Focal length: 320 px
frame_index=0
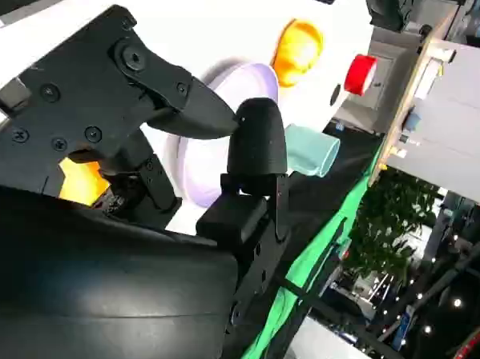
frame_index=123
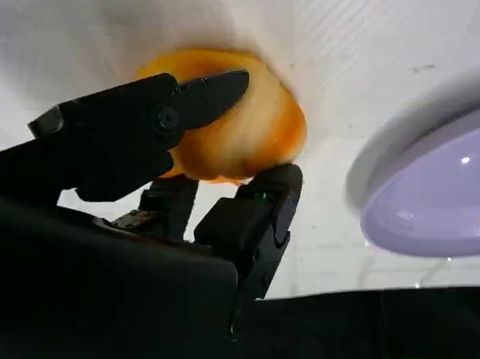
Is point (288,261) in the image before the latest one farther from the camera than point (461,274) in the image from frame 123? yep
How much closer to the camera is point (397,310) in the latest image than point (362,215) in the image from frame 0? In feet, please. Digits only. 9.9
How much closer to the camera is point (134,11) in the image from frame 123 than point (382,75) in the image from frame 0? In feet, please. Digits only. 6.4
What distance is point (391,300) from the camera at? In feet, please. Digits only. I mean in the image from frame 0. 13.9
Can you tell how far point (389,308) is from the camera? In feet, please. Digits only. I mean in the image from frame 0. 14.1
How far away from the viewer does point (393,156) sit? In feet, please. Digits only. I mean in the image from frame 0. 8.2
